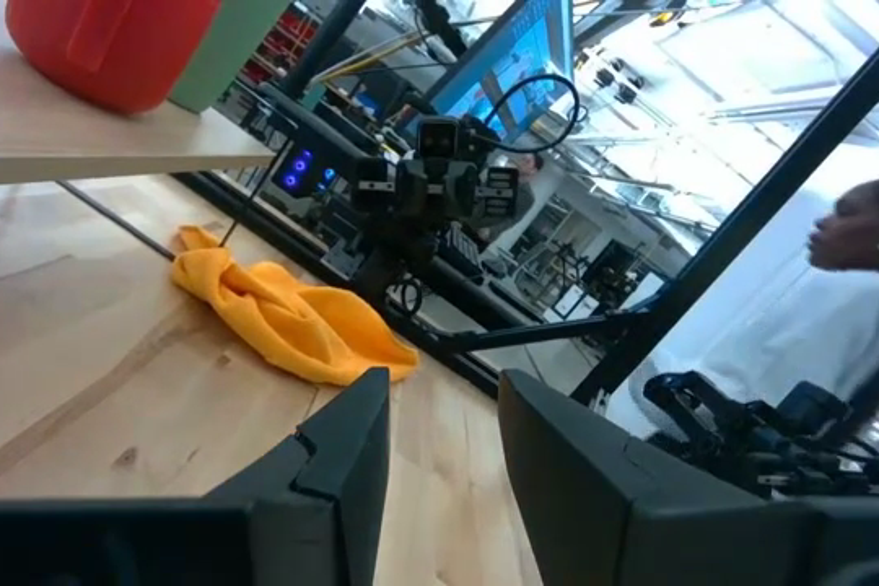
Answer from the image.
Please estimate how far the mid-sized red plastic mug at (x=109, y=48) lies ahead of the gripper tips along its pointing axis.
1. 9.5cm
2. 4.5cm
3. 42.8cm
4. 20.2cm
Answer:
4
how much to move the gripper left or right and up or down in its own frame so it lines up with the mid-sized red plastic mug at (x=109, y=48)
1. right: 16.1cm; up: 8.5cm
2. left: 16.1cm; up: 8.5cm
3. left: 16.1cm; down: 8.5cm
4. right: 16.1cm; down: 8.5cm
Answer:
2
